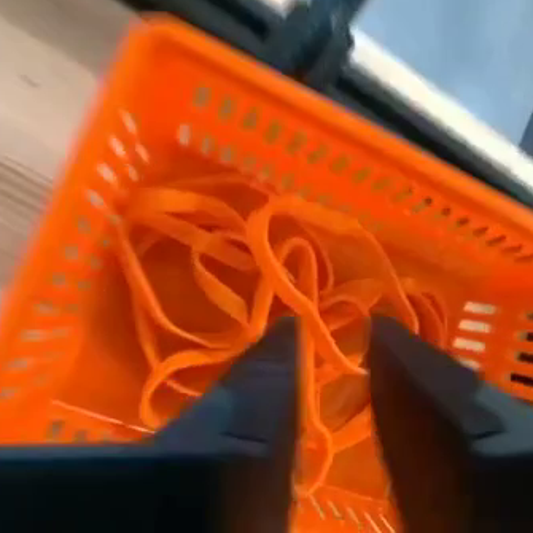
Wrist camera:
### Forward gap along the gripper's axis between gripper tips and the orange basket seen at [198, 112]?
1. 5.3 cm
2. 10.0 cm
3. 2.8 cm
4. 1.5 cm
1

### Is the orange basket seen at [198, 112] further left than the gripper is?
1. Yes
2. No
1

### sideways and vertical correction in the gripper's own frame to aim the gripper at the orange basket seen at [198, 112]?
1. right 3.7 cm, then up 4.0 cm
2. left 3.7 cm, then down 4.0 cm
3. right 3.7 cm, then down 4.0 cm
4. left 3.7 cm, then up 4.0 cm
4

